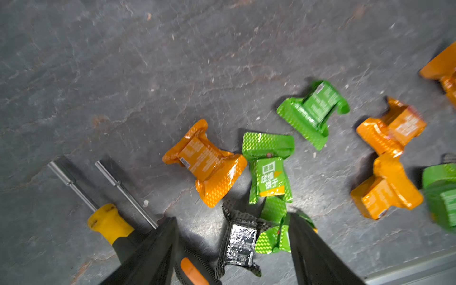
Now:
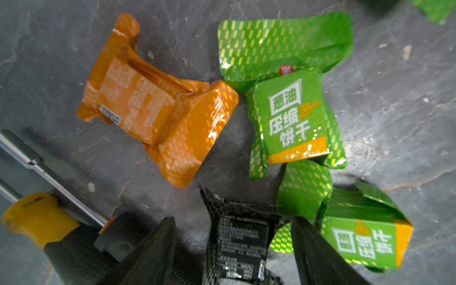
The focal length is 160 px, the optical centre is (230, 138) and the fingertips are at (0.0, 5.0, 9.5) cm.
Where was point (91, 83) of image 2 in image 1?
[177, 146]
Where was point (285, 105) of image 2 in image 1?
[268, 170]
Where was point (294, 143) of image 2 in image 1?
[271, 187]
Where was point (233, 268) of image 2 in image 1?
[235, 258]
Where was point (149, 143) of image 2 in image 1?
[201, 179]
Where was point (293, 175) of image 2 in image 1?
[269, 204]
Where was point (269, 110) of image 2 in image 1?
[262, 171]
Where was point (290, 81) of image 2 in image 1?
[271, 161]
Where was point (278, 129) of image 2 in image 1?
[265, 180]
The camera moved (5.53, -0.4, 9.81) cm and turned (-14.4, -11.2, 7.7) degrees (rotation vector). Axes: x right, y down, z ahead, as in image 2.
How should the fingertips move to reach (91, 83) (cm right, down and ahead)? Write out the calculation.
Match in image 1: (177, 146)
Lens distortion: small
Without the rotation = (177, 146) rotated by (14.4, 11.2, -7.7) degrees = (208, 111)
Parallax in x = 208 - 91 = 117 px
Pixels from centre = 208 - 230 = -22 px
Depth = (focal length * move right - pixels from centre * move ahead) / parallax = (160 * 5.53 - (-22) * 9.81) / 117 = (884.8 - (-215.82)) / 117 = 1100.62 / 117 = 9.4 cm
Right of the camera = (x - centre x) * depth / focal length = (91 - 230) * 9.4 / 160 = -8.2 cm
Down from the camera = (y - centre y) * depth / focal length = (83 - 138) * 9.4 / 160 = -3.2 cm
From the fingertips = (right, down, depth) - fingertips = (-8.2, -3.2, 9.4) - (0.0, 5.0, 9.5) = (-8.2, -8.2, -0.1) cm
Would the fingertips close on that exact spot? no
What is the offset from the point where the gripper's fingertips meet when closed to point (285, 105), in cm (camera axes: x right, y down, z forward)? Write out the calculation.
Match in image 1: (268, 170)
Lens distortion: small
Without the rotation = (268, 170) rotated by (14.4, 11.2, -7.7) degrees = (304, 122)
Parallax in x = 304 - 285 = 19 px
Pixels from centre = 304 - 230 = 74 px
Depth = (focal length * move right - pixels from centre * move ahead) / parallax = (160 * 5.53 - 74 * 9.81) / 19 = (884.8 - 725.94) / 19 = 158.86 / 19 = 8.4 cm
Right of the camera = (x - centre x) * depth / focal length = (285 - 230) * 8.4 / 160 = 2.9 cm
Down from the camera = (y - centre y) * depth / focal length = (105 - 138) * 8.4 / 160 = -1.7 cm
From the fingertips = (right, down, depth) - fingertips = (2.9, -1.7, 8.4) - (0.0, 5.0, 9.5) = (2.9, -6.7, -1.1) cm
Would the fingertips close on that exact spot? no
